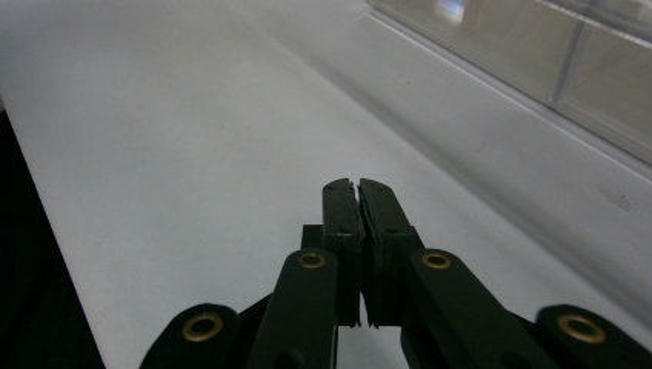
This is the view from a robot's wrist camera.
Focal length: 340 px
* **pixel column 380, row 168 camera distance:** 16 cm
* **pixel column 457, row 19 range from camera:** 19 cm
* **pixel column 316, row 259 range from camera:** 7 cm
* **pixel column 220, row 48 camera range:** 22 cm
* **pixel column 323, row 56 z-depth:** 20 cm
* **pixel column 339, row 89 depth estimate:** 19 cm
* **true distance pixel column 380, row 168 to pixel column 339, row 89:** 6 cm
